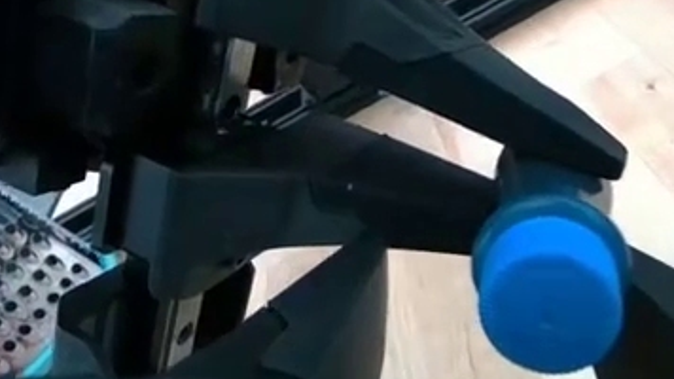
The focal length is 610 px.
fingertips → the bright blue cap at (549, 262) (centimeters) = 4.2
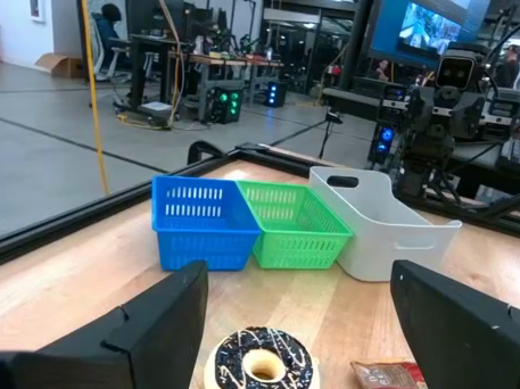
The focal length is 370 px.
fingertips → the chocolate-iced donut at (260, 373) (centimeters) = 18.0
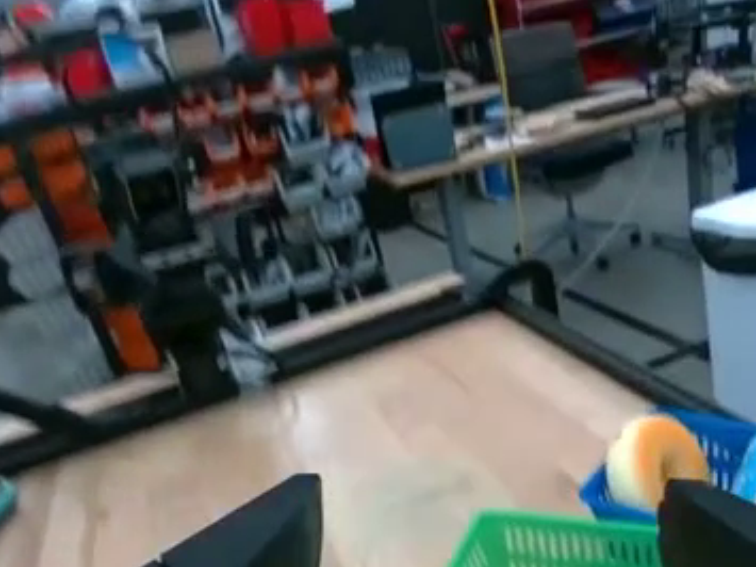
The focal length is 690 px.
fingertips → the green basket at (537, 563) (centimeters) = 32.7
